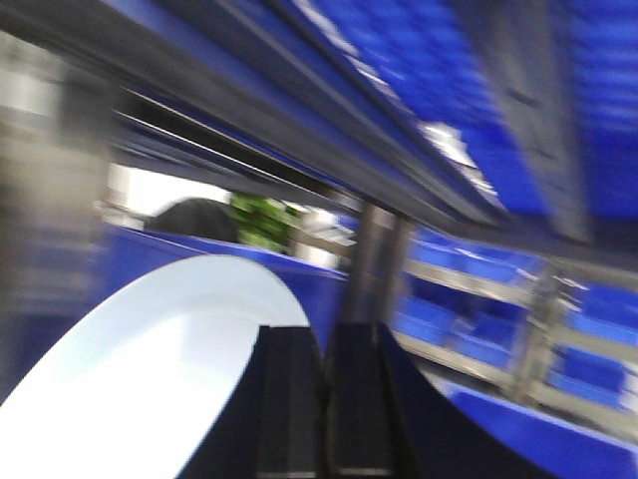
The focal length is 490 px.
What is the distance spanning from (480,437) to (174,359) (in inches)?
8.24

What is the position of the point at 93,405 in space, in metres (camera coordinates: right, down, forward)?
(-0.115, 0.093, 0.253)

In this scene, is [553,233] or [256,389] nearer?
[256,389]

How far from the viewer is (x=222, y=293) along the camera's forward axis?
0.847ft

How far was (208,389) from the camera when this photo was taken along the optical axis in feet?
0.791

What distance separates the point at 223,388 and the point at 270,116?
26.7 centimetres

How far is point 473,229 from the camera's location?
3.627 feet

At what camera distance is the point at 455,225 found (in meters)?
1.136

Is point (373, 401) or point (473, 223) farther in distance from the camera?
point (473, 223)

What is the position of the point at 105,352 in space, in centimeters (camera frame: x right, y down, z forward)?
(-11.3, 6.9, 26.3)

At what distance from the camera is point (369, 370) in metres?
0.096

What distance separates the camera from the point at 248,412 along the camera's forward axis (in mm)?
82

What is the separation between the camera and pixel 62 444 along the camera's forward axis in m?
0.244

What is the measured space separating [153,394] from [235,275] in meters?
0.071

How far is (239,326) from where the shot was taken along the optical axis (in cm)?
24.7

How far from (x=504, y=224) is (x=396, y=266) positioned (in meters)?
0.268

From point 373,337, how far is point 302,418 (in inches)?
1.29

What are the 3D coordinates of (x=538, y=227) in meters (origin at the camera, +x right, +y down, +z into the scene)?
(0.444, 0.009, 1.010)

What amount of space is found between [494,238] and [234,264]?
37.96 inches

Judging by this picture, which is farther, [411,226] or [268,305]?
[411,226]

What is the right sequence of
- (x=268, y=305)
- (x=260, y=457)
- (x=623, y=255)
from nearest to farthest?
(x=260, y=457)
(x=268, y=305)
(x=623, y=255)

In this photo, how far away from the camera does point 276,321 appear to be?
23.6 centimetres

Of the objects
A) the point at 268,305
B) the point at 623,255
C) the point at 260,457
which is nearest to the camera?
the point at 260,457
